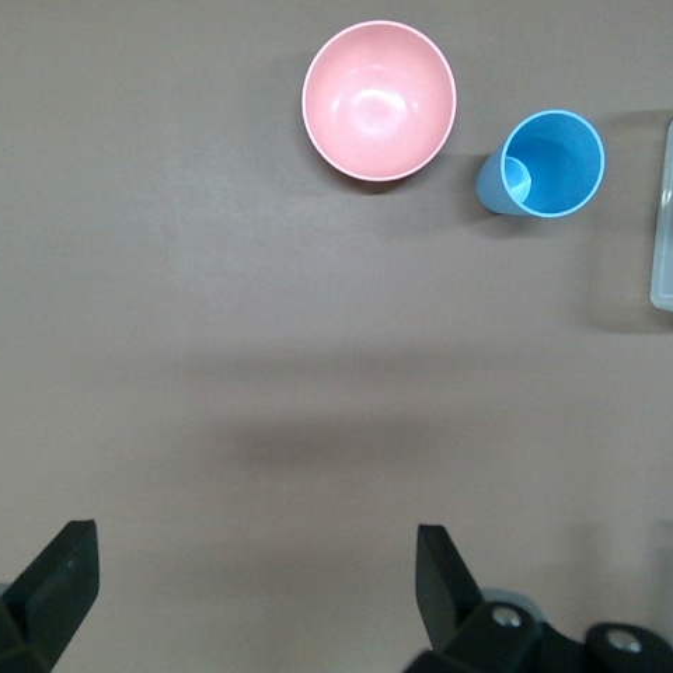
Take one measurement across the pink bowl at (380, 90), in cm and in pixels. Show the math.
True span ~ 13.5 cm
Edges: (302, 100), (454, 100)
Span in pixels = 454 - 302 = 152 px
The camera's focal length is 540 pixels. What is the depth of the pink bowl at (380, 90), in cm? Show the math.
Distance = focal length * true span / span in pixels = 540 * 13.5 / 152 = 48.0 cm
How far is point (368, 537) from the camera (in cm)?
57.8
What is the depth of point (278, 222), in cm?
53.9
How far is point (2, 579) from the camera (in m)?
0.584
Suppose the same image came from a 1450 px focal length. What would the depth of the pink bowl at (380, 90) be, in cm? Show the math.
Distance = focal length * true span / span in pixels = 1450 * 13.5 / 152 = 128.8 cm
